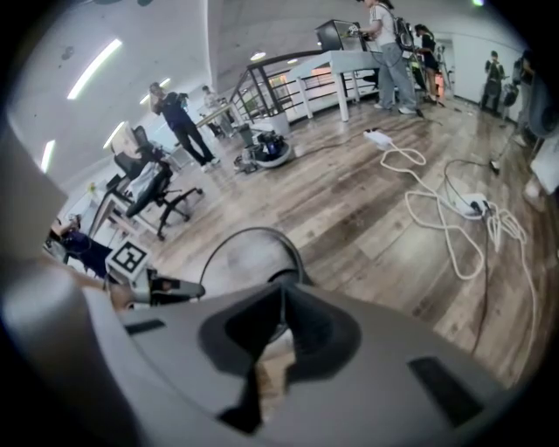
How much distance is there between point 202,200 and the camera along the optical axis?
119.6 cm

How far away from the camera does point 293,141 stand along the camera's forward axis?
1.228m

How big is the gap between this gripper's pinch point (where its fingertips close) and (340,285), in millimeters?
368

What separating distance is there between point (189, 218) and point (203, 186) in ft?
1.837

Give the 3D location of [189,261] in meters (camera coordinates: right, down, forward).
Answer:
(-0.596, 0.264, 0.720)

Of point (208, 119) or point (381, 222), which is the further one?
point (208, 119)

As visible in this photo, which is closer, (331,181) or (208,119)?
(331,181)

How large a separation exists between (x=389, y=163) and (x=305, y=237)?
0.664m

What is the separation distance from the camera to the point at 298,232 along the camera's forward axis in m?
0.563

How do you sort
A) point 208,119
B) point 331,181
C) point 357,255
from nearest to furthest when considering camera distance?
point 357,255 → point 331,181 → point 208,119

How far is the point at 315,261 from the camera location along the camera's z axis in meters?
0.459

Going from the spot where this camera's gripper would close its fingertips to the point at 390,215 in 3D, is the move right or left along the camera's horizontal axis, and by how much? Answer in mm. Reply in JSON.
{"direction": "right", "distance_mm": 442}

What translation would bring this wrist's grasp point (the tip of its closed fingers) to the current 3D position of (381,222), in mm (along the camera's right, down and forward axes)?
(392, -46, 337)

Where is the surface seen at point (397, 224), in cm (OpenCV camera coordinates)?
(44.0, 1.7, 40.7)

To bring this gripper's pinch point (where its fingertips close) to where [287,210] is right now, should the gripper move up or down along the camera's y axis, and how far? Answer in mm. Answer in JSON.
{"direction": "up", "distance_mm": 102}

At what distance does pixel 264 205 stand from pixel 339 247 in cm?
48.0

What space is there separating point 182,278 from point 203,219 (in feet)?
1.541

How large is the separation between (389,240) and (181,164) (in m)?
5.781

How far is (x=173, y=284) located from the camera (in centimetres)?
18.4

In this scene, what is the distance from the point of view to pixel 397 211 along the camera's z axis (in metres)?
0.435

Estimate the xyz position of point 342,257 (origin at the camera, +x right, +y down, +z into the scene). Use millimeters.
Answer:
(211, 129, 430)

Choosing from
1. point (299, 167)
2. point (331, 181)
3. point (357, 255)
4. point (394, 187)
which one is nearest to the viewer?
point (357, 255)

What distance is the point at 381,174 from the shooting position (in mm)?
578

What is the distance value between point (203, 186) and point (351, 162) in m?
1.560

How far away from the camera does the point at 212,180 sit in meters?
1.429

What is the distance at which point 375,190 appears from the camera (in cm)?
53.7

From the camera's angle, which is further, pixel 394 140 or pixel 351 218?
pixel 394 140
